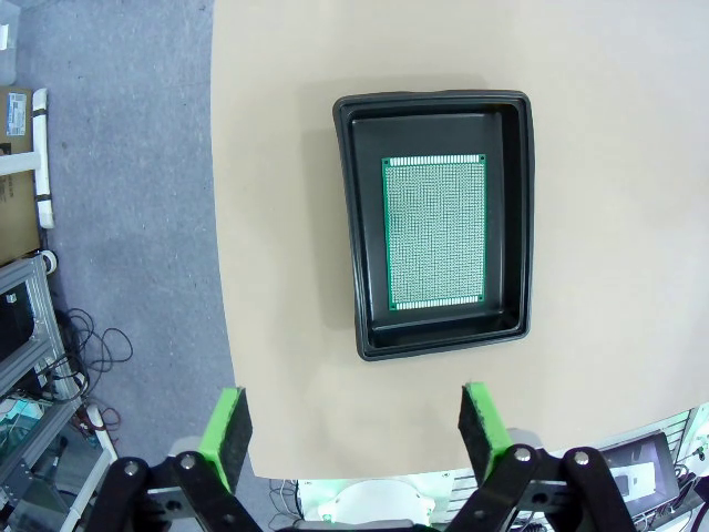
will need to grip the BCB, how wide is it ~79 millimetres
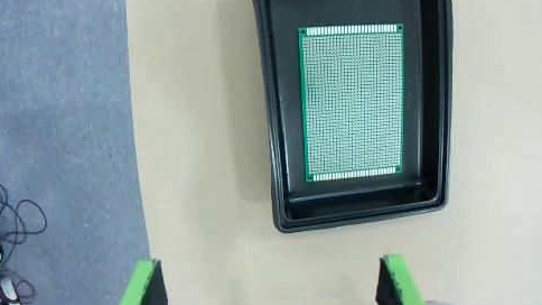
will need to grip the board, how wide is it ~79 millimetres
